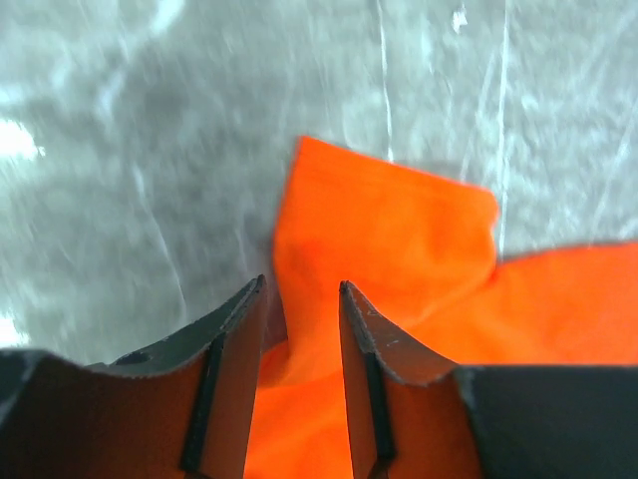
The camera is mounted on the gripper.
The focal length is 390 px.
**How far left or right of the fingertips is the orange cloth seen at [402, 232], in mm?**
Right by 55mm

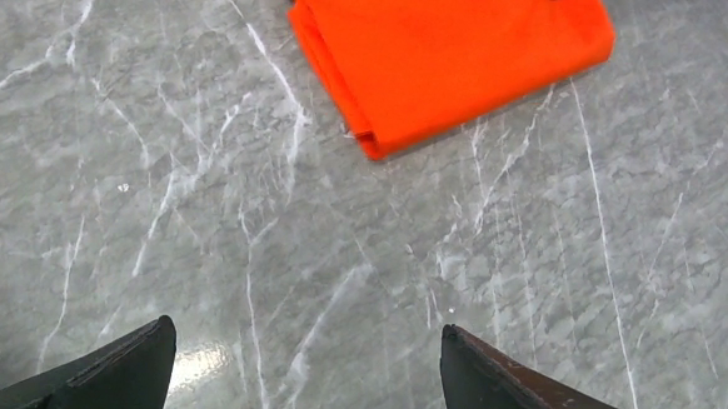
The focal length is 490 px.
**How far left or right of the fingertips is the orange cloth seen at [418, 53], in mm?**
Right by 75mm

